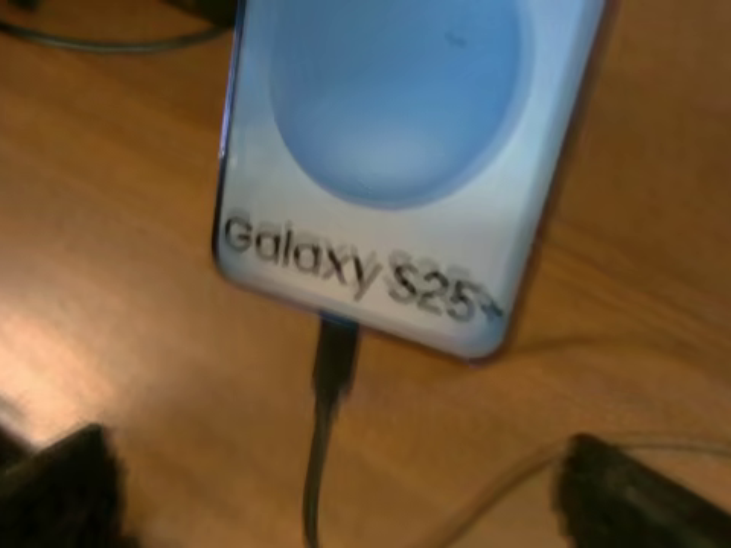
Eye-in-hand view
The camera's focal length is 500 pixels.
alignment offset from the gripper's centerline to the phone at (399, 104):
Right by 0.5 in / up by 2.4 in
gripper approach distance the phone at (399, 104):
1.4 in
